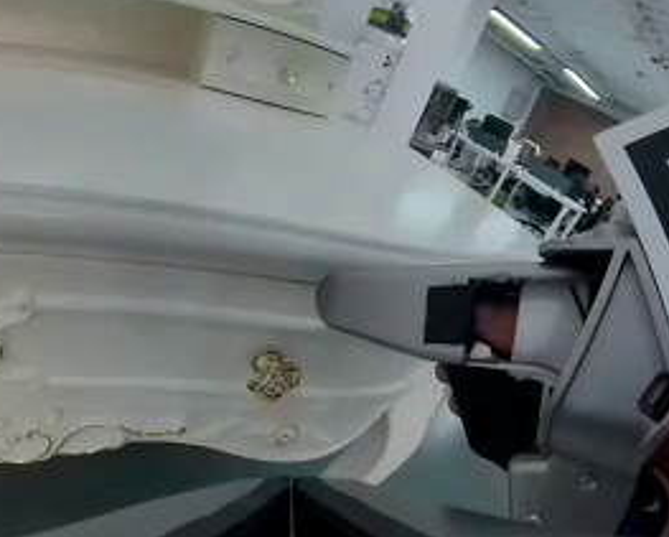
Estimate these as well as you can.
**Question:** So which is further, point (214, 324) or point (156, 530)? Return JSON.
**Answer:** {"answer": "point (214, 324)"}

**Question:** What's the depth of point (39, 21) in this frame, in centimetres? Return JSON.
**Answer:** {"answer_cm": 33.0}

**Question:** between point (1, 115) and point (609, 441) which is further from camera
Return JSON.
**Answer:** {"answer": "point (1, 115)"}

